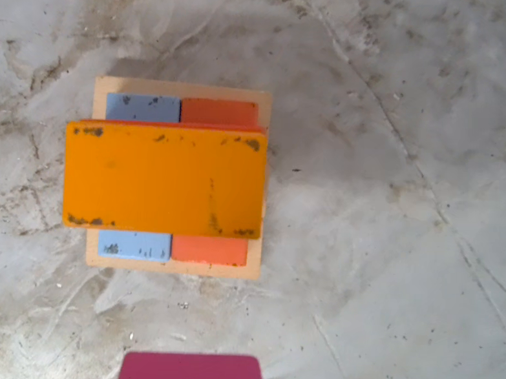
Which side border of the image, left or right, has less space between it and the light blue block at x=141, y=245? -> left
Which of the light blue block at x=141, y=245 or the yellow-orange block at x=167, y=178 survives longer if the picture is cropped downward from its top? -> the light blue block
